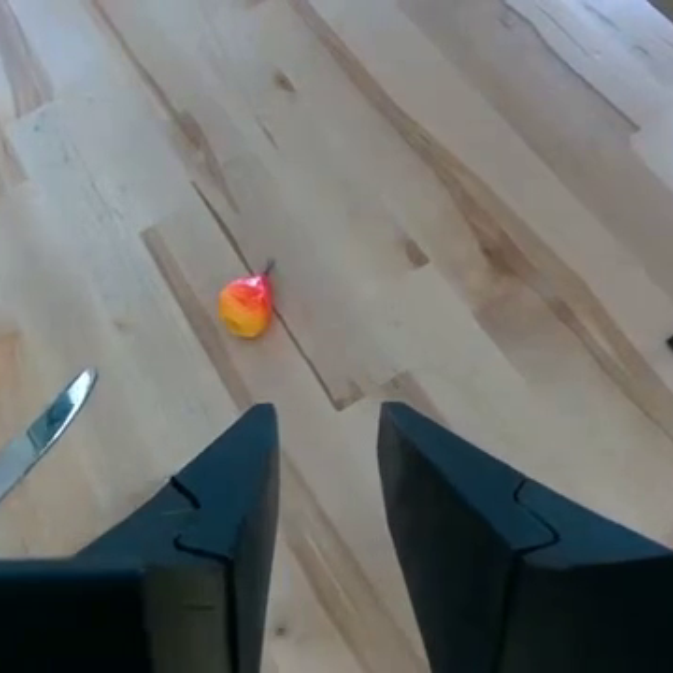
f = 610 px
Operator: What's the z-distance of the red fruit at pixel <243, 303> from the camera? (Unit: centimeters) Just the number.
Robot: 31.8
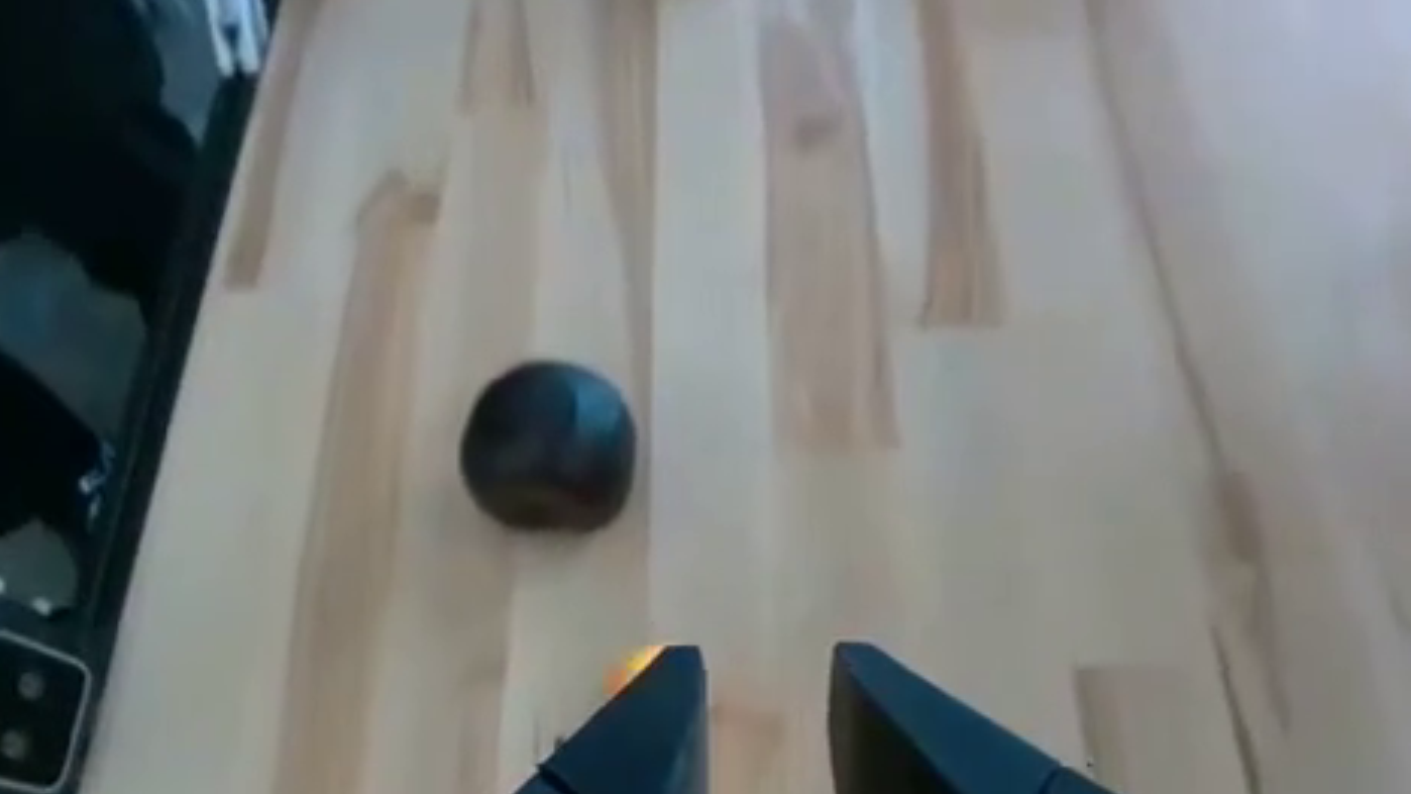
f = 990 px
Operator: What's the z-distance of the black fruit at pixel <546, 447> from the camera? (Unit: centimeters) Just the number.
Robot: 30.0
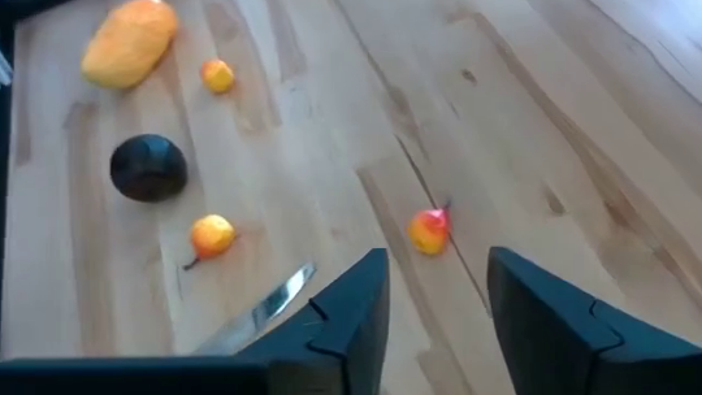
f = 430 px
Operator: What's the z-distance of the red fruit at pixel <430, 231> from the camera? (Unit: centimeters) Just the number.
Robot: 30.2
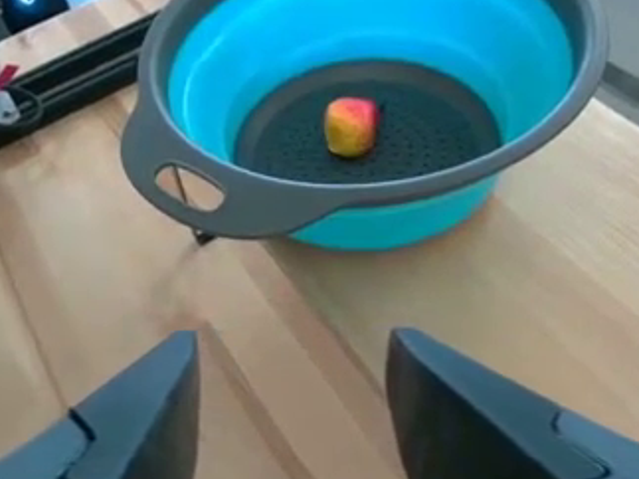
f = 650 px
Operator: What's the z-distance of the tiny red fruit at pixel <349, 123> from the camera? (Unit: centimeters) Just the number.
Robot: 32.5
